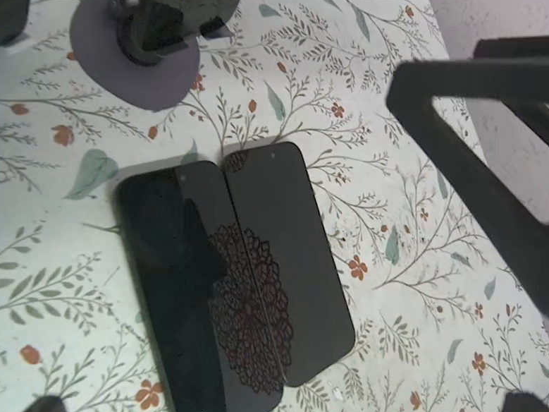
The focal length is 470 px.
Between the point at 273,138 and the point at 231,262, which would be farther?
the point at 273,138

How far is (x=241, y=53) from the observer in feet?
1.17

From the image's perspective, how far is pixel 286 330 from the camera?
1.033 feet

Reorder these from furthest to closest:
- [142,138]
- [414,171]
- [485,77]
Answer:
1. [414,171]
2. [142,138]
3. [485,77]

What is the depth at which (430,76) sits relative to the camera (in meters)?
0.14

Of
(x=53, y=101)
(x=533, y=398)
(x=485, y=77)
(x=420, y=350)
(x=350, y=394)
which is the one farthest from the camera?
(x=420, y=350)

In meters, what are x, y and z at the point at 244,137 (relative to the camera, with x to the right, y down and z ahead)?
(-0.022, -0.048, 0.339)

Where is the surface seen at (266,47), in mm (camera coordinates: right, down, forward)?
(-8, -121, 372)

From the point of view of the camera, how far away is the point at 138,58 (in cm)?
29.5

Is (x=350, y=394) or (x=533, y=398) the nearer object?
(x=533, y=398)

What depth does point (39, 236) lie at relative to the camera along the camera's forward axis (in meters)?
0.25

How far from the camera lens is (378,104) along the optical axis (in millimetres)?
443

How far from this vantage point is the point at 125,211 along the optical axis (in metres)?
0.27

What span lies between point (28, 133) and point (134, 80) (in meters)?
0.07

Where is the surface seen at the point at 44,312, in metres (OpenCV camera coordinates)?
(-0.111, 0.047, 0.242)

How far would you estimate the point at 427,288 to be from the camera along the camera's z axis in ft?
1.39

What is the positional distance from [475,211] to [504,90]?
0.03 metres

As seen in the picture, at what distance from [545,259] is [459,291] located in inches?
13.69

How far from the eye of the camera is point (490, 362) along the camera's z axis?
0.45 metres

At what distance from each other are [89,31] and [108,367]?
181mm

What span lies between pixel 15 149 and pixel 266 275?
0.16 m

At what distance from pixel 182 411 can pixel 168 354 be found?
0.03m

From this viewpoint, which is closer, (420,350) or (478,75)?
(478,75)
